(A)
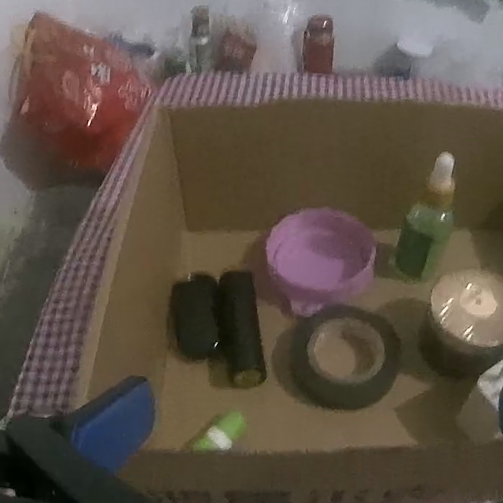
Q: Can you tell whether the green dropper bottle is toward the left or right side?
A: Right
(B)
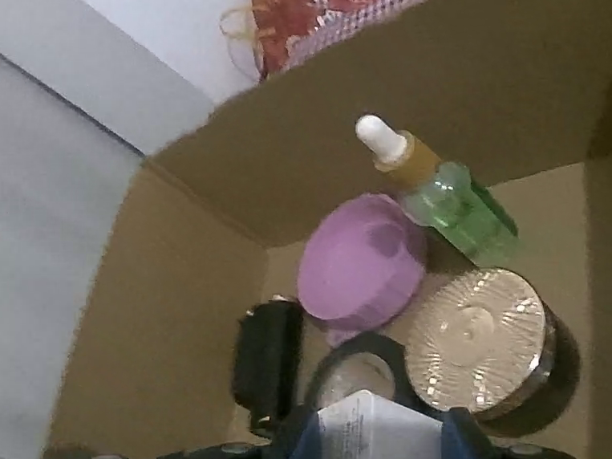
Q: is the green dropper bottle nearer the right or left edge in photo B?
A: Right
